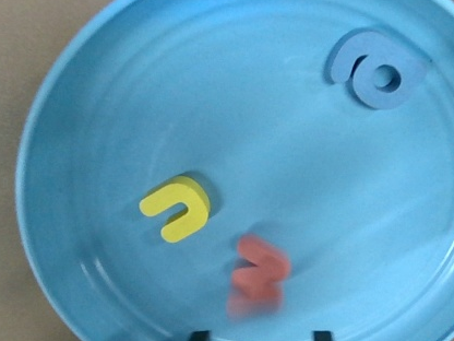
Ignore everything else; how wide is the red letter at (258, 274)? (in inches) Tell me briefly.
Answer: The breadth of the red letter at (258, 274) is about 1.0in.
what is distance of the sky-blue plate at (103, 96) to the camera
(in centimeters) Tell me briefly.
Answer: The sky-blue plate at (103, 96) lies at roughly 14.7cm from the camera.
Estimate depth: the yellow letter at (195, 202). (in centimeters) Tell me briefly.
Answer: The camera sees the yellow letter at (195, 202) at a depth of 17.3cm.
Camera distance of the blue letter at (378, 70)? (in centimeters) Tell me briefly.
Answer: The estimated depth of the blue letter at (378, 70) from the camera is 15.9cm.
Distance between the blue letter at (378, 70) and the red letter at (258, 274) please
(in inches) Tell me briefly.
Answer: The blue letter at (378, 70) and the red letter at (258, 274) sit about 4.0in from each other.
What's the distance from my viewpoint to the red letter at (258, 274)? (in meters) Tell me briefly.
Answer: The red letter at (258, 274) lies at roughly 0.194m from the camera.
